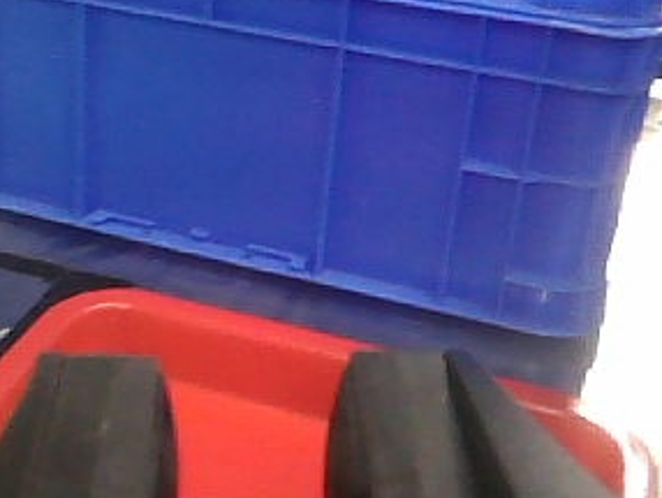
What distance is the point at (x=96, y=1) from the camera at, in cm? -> 55.5cm, roughly.
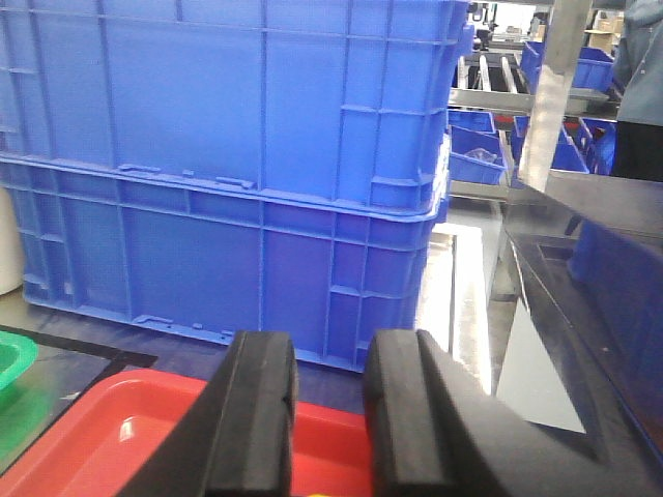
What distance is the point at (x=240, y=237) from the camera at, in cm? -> 44.8cm, roughly.
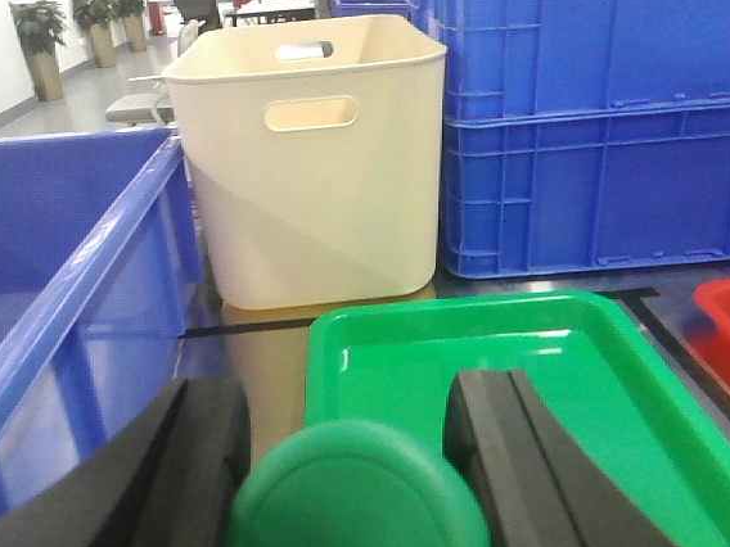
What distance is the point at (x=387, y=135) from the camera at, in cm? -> 53.2cm, roughly.
